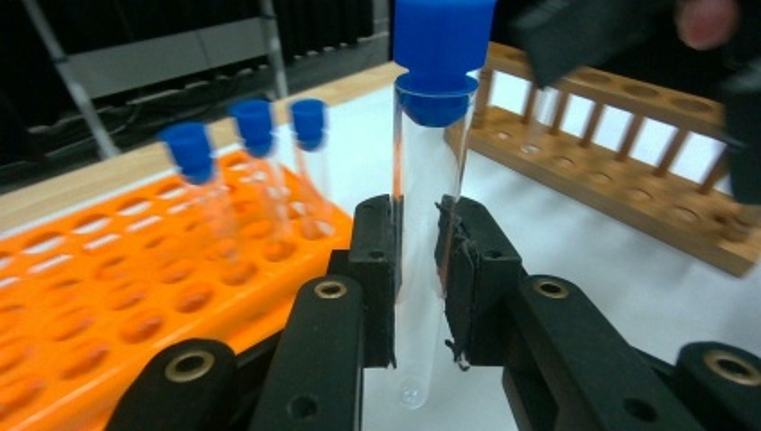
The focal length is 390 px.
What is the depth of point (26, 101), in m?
1.617
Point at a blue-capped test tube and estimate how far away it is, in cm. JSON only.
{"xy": [250, 112], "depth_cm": 15.4}
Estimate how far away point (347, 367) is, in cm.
5.3
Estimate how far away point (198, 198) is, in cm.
15.6
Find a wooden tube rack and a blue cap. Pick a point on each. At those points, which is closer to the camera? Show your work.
Wooden tube rack: at (675, 209), depth ~ 27.2 cm
Blue cap: at (185, 139), depth ~ 13.9 cm
Comparison: 13.9 < 27.2
Closer: blue cap
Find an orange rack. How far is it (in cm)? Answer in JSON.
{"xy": [101, 302], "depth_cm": 17.4}
